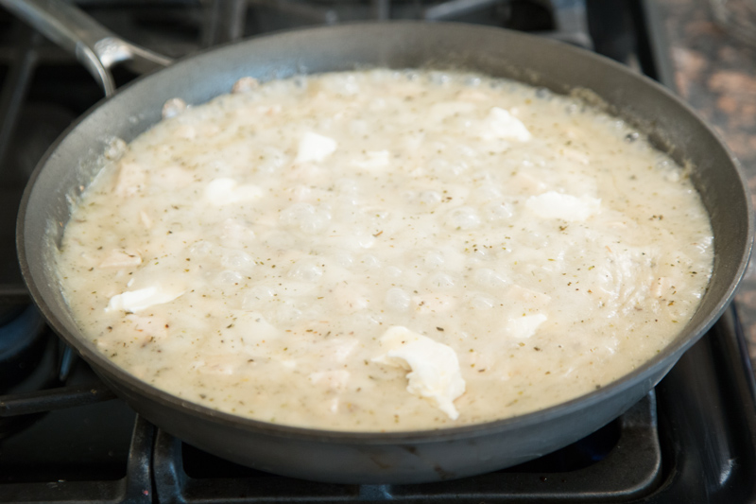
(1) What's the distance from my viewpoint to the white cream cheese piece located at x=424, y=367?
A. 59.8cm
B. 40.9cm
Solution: B
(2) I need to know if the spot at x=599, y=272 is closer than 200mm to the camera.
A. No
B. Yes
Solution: A
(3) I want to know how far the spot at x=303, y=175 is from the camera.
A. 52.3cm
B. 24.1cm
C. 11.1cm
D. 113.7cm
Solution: A
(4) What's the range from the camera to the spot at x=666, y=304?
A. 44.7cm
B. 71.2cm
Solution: A
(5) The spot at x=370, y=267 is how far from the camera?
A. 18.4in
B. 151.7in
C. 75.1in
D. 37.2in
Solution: A
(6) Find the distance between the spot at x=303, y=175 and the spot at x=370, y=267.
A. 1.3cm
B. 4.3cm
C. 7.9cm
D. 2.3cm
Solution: C
